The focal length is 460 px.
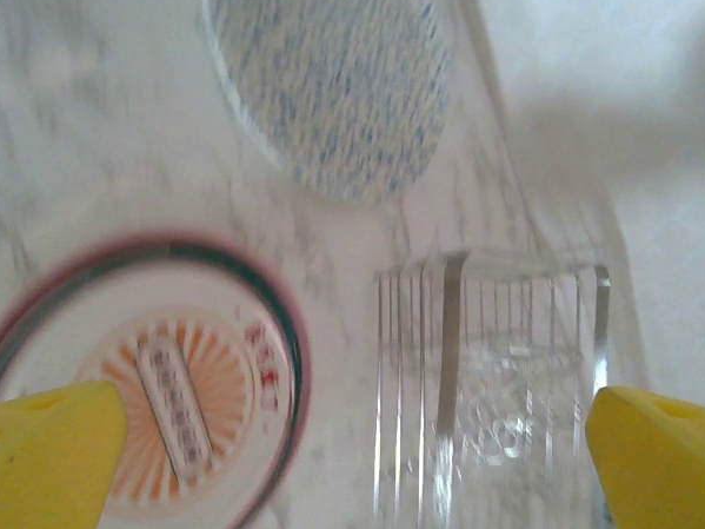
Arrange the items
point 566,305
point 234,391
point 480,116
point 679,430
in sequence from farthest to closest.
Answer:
point 566,305 > point 480,116 > point 234,391 > point 679,430

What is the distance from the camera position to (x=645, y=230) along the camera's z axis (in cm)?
53.7

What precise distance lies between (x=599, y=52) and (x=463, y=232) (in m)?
0.225

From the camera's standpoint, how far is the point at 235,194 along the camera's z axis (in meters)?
0.321

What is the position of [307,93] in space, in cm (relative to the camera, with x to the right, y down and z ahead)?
(-3.3, -12.8, 34.5)

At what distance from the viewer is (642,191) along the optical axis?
1.686 ft

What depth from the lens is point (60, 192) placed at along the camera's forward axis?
9.74 inches

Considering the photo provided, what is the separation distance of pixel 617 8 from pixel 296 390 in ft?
1.482

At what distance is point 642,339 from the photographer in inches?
24.78

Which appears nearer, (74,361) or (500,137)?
(74,361)

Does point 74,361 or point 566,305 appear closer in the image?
point 74,361

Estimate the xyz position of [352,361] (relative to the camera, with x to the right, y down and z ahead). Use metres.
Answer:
(0.000, 0.083, 0.398)

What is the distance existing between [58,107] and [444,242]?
0.359 meters

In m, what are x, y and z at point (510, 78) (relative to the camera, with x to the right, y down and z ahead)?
(0.183, -0.215, 0.531)

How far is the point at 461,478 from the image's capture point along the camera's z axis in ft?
1.689

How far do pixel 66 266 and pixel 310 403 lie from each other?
20.8 centimetres

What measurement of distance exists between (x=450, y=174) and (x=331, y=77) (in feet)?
0.625

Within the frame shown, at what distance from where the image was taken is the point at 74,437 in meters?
0.080

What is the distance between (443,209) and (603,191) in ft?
0.685

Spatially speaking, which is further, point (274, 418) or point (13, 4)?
point (274, 418)

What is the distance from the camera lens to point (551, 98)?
516 millimetres

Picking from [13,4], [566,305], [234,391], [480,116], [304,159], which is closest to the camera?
[13,4]

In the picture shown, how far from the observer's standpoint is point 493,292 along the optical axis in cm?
56.2
